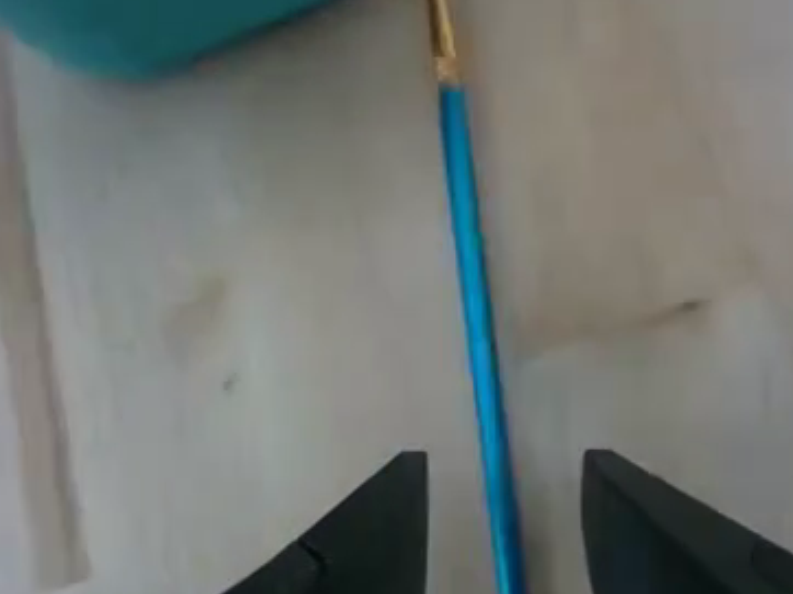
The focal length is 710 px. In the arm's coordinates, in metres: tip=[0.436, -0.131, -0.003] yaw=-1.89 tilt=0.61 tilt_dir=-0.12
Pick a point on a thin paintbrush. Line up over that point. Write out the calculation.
Thin paintbrush: at (504, 518)
Where the gripper would land: (512, 480)
Error right in the image ≈ -0.002 m
Error up in the image ≈ -0.007 m
Image right, in the arm's axes = (cos(yaw), sin(yaw)) = (cos(-1.89), sin(-1.89)) = (-0.314, -0.949)
Image up, in the arm's axes = (-sin(yaw), cos(yaw)) = (0.949, -0.314)
Move = error right * image right + error up * image up = -0.002 * (-0.314, -0.949) + (-0.007) * (0.949, -0.314) = (-0.006, 0.004) m
Target = tip + move = (0.436, -0.131) + (-0.006, 0.004) = (0.430, -0.127) m
Distance to move = sqrt((-0.006)^2 + 0.004^2) = 0.007 m
Already lined up (within 0.02 m)? 0.007 < 0.02, so yes
